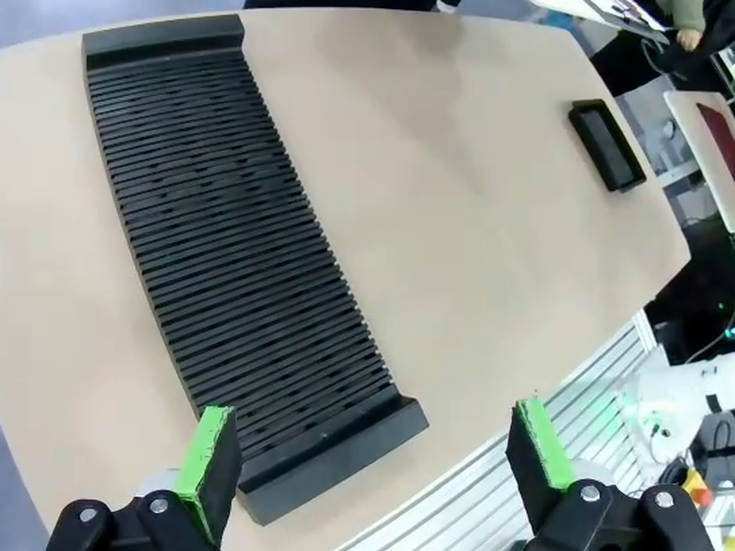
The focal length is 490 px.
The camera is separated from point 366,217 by 52.6 cm.
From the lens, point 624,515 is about 8.8 cm away.
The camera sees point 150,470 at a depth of 33.8 cm.
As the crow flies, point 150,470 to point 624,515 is 35.2 cm.
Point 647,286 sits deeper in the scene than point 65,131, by 39.3 cm.
